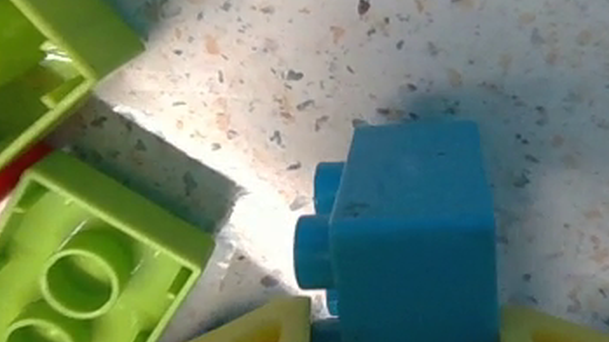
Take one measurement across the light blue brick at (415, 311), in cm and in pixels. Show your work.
Real span ≈ 1.8 cm
Endpoints: (338, 316), (497, 307)
Span in pixels = √((497 − 338)² + (316 − 307)²) = 159 px
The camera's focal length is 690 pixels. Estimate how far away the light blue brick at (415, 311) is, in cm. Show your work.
Distance from the camera = focal length × real span / span in pixels = 690 × 1.8 / 159 = 7.8 cm
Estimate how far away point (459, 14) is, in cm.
11.2
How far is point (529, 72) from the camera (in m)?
0.12
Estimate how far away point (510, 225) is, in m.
0.12
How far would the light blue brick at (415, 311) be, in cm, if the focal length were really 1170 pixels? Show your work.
Distance from the camera = focal length × real span / span in pixels = 1170 × 1.8 / 159 = 13.2 cm
